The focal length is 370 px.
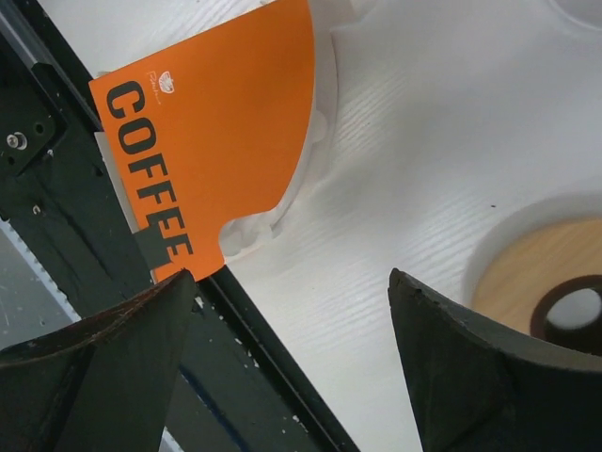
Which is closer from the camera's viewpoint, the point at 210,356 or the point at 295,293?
the point at 295,293

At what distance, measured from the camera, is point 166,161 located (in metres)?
0.198

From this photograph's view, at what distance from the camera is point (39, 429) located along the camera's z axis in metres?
0.060

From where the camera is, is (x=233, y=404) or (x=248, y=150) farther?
(x=233, y=404)

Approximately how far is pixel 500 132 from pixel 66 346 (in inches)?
8.72

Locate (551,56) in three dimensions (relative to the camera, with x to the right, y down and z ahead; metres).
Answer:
(0.131, -0.090, 0.191)

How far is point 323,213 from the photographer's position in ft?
0.799

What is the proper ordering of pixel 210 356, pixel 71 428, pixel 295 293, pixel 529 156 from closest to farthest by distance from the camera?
pixel 71 428 → pixel 529 156 → pixel 295 293 → pixel 210 356

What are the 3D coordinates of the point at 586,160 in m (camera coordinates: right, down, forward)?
(0.156, -0.037, 0.199)

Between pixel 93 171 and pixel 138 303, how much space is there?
0.712 ft

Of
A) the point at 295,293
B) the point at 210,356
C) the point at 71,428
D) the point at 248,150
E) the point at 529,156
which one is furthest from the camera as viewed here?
the point at 210,356

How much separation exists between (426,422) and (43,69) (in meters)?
0.325

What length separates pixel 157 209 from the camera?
0.677ft

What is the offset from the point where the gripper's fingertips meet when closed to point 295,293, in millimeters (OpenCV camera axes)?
(0, 26, 115)

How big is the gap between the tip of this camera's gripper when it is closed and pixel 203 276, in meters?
0.079

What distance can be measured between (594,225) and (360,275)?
0.130 m

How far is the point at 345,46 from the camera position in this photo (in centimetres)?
21.3

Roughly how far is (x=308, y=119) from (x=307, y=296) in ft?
0.437

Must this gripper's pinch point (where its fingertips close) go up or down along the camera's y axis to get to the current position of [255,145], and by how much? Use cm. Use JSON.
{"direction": "up", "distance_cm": 6.2}

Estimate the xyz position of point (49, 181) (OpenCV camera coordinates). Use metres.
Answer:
(-0.197, -0.038, 0.286)

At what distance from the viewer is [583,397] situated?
50 millimetres

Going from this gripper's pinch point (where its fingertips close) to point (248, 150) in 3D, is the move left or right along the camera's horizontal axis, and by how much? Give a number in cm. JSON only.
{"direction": "left", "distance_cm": 2.2}

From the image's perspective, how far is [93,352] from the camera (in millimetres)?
73

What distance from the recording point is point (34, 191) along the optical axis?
29.0 cm

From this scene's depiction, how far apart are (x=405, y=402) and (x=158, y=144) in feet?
0.784

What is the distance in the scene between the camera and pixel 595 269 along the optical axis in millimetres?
189

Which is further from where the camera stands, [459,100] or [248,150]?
[459,100]
